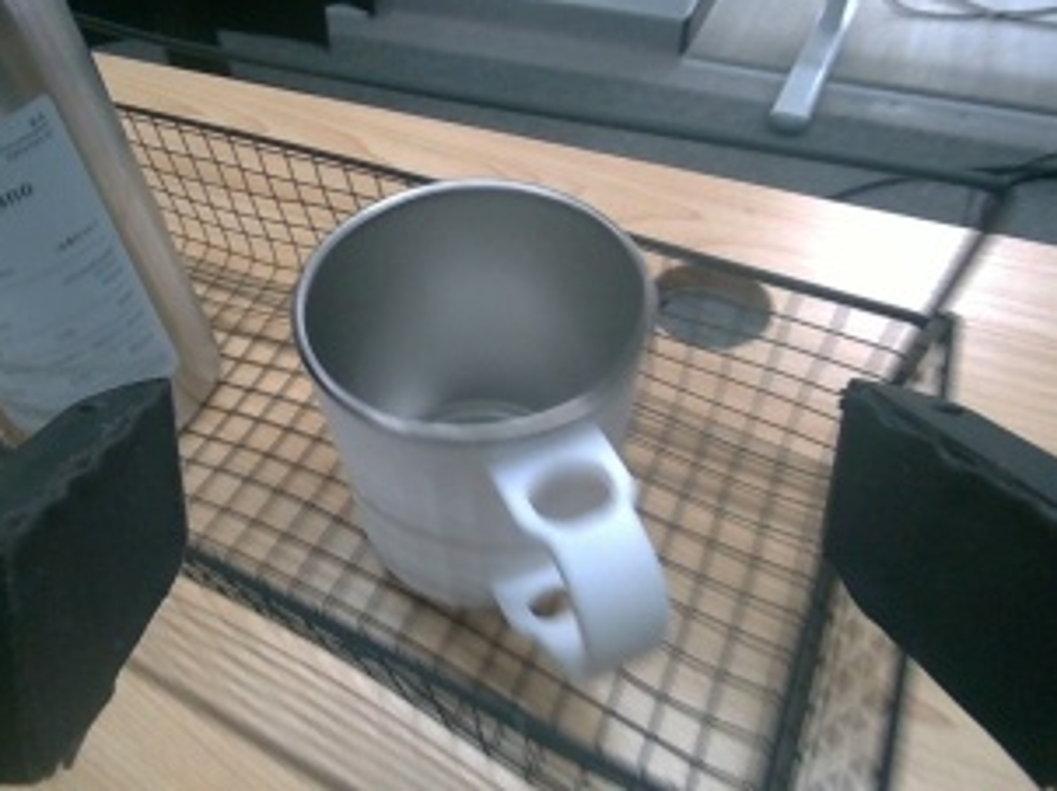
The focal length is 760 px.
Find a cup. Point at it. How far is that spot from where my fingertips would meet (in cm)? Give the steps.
Where the fingertips would meet: pixel (496, 414), depth ≈ 11.2 cm
Cup: pixel (477, 292), depth ≈ 23.2 cm
Forward = object depth − fingertip depth = 23.2 − 11.2 = 12.0 cm
Right of the fingertips ≈ 0.4 cm
Down from the fingertips ≈ -3.0 cm
Distance = √(forward² + right² + down²) = √(12.0² + 0.4² + (-3.0)²) = 12.4 cm
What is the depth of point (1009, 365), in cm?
27.9
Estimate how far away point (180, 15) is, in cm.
145.3
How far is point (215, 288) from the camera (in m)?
0.345
